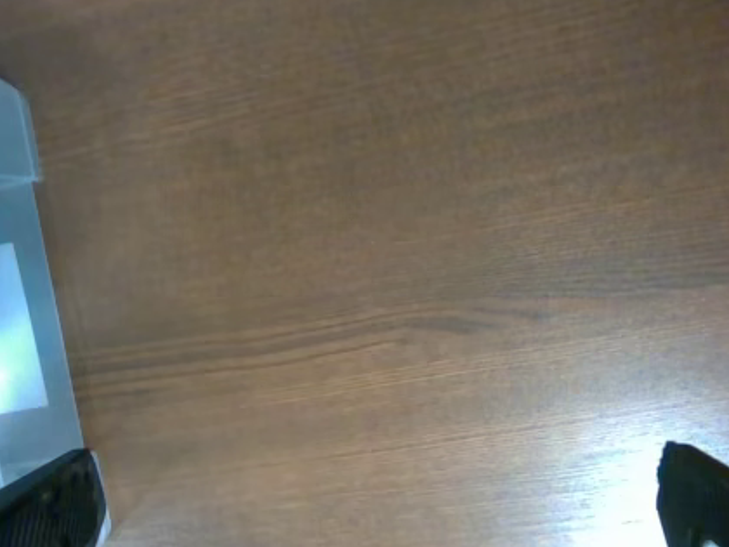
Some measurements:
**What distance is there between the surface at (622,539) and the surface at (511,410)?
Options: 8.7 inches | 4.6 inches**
4.6 inches

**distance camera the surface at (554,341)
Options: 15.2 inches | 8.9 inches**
15.2 inches

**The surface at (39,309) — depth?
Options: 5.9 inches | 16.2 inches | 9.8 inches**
16.2 inches

